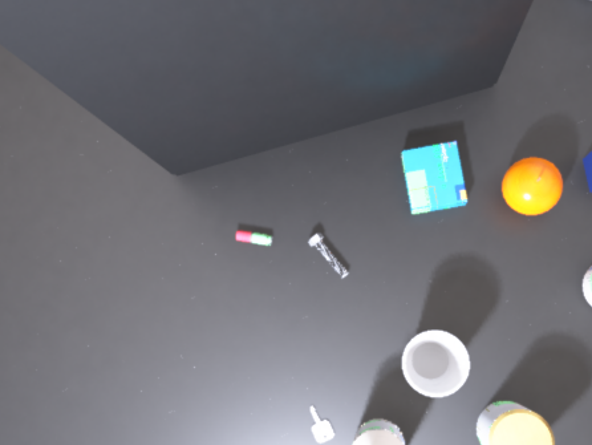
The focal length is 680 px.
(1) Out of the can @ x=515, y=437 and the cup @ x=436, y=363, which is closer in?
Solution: can
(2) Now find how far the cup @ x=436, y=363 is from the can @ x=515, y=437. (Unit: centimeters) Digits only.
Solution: 15.5
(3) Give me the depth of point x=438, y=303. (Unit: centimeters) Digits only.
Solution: 91.6
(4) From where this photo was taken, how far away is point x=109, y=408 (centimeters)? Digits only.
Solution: 95.1
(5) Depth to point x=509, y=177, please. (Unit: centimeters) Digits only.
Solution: 88.2
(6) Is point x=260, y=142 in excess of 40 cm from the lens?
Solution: yes
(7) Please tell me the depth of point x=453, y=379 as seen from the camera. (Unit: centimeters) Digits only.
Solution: 83.6
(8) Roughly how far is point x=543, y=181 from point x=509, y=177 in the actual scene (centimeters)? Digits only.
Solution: 4.3
